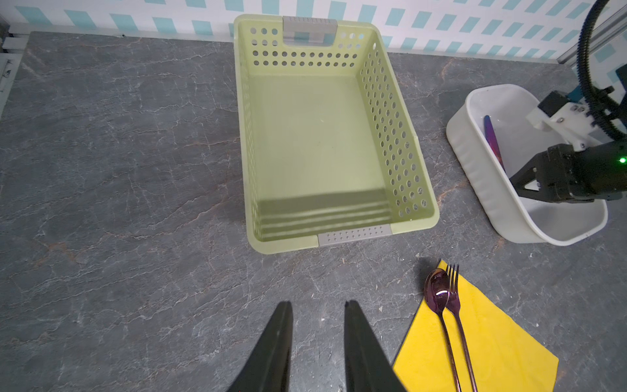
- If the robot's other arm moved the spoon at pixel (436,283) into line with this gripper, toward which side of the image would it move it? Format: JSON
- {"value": "left"}
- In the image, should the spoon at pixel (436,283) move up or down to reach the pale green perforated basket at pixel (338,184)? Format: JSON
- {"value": "up"}
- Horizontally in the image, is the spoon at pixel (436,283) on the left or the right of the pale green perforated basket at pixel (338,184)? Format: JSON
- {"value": "right"}
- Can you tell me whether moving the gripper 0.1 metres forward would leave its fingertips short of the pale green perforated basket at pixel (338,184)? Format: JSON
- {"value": true}
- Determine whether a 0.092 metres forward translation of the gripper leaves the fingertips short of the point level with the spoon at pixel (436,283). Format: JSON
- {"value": true}
